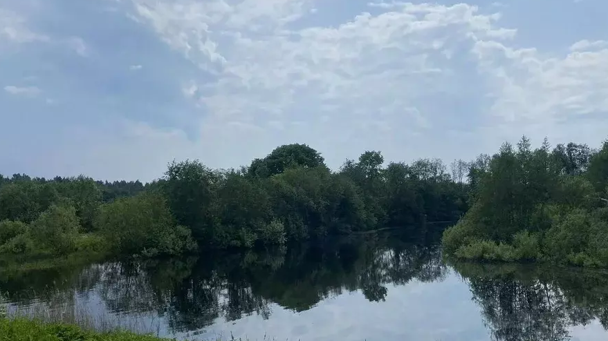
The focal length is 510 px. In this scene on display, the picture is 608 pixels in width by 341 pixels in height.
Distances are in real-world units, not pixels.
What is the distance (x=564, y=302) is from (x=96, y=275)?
106 ft

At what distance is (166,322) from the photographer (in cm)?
2309

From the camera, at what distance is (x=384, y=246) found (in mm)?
61867

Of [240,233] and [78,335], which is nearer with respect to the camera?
[78,335]

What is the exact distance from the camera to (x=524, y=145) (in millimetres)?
44718

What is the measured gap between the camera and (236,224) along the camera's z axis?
63485 mm

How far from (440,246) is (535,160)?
18.2 m

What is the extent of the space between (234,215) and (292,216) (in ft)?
39.2

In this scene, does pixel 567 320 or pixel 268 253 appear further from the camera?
pixel 268 253

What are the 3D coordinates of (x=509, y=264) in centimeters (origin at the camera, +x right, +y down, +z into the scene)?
(1597, 729, 3965)

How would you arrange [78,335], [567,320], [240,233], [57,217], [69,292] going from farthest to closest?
1. [240,233]
2. [57,217]
3. [69,292]
4. [567,320]
5. [78,335]

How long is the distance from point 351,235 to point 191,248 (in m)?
29.9

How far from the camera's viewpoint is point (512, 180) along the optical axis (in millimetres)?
43718

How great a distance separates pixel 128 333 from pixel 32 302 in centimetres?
1762

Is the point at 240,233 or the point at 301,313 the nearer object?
the point at 301,313

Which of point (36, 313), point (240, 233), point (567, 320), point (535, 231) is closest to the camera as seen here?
point (36, 313)

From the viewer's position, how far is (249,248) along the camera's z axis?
63.0 metres

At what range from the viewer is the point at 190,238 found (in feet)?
190

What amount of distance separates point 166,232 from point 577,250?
1545 inches

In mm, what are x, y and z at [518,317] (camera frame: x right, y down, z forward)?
(9806, 6723, 23332)

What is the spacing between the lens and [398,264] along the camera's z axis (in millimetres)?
45433

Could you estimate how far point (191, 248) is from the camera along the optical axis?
189ft

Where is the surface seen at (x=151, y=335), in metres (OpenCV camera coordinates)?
(-4.38, 4.72, 14.69)
